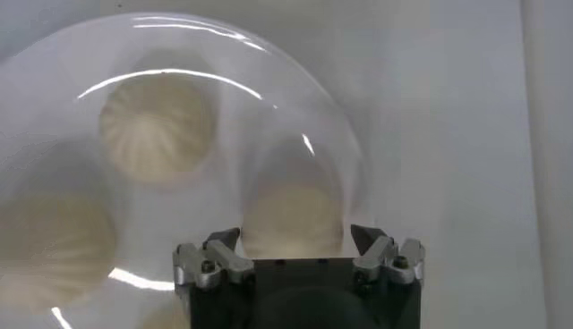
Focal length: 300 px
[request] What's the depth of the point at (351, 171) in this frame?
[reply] Somewhere near 24.4 cm.
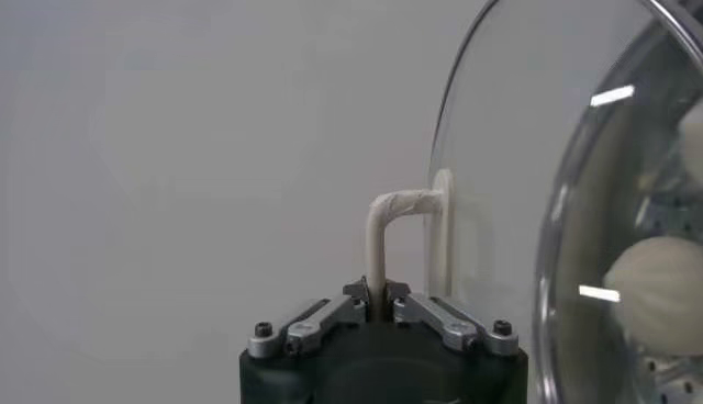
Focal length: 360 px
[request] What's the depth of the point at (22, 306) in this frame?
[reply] Somewhere near 52.1 cm.
